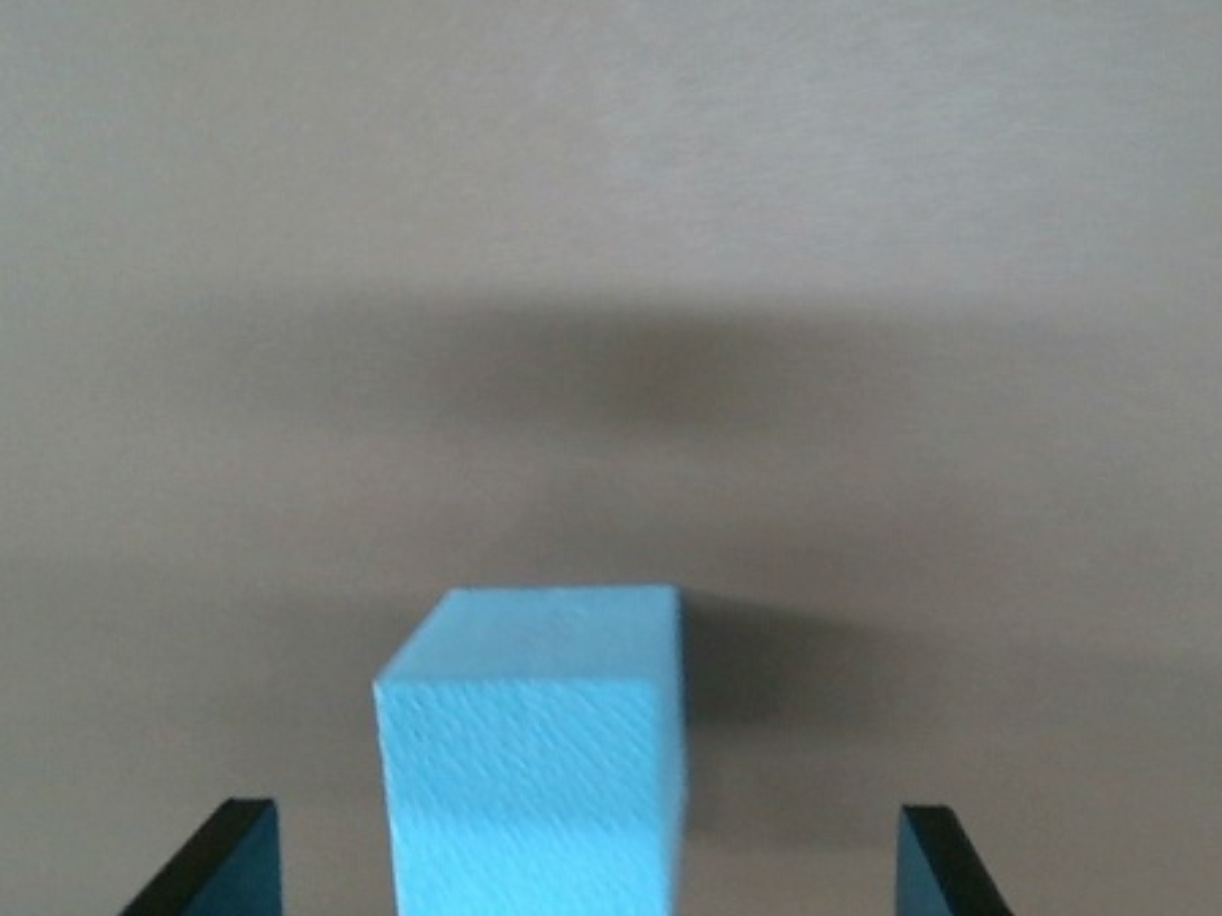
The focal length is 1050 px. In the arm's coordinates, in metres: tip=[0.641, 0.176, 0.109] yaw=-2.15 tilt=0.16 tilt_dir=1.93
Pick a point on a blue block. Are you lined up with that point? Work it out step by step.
Blue block: pixel (532, 743)
Where the gripper would land: (637, 658)
Offset right in the picture ≈ -0.022 m
Offset up in the picture ≈ -0.016 m
Picture right, in the arm's axes = (cos(yaw), sin(yaw)) = (cos(-2.15), sin(-2.15)) = (-0.547, -0.837)
Picture up, in the arm's axes = (-sin(yaw), cos(yaw)) = (0.837, -0.547)
Move = offset right × picture right + offset up × picture up = -0.022 × (-0.547, -0.837) + (-0.016) × (0.837, -0.547) = (-0.001, 0.027) m
Target = tip + move = (0.641, 0.176) + (-0.001, 0.027) = (0.640, 0.203) m
Distance to move = √((-0.001)² + 0.027²) = 0.027 m
Lined up (within 0.02 m)? 0.027 ≥ 0.02, so no
